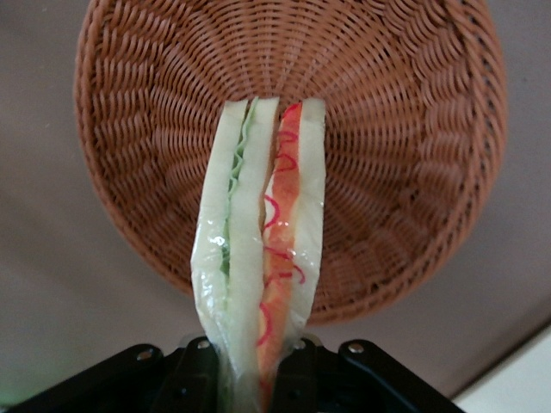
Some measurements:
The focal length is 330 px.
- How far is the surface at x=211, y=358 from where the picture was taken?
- Approx. 11.0 cm
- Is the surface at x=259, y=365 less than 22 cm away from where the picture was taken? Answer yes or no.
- Yes
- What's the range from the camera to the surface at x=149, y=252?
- Approx. 28.3 cm
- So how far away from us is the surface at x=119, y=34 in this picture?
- Approx. 23.5 cm
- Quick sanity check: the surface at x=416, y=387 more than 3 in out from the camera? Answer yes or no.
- Yes
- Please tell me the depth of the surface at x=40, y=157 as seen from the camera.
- Approx. 33.9 cm
